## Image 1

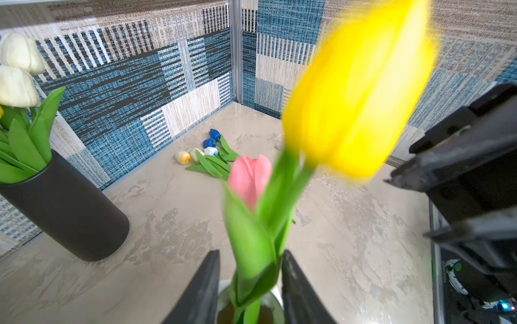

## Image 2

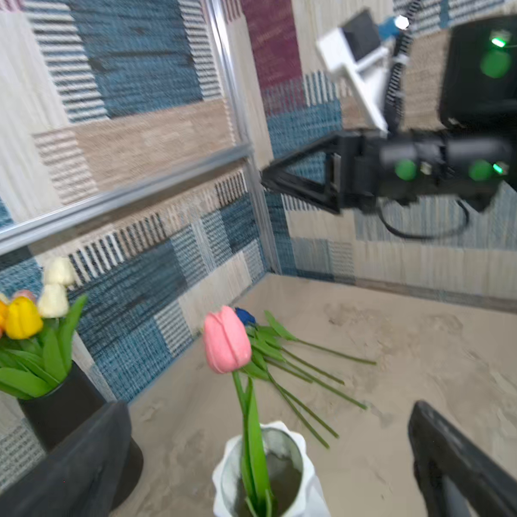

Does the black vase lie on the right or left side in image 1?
left
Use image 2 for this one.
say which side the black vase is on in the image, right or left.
left
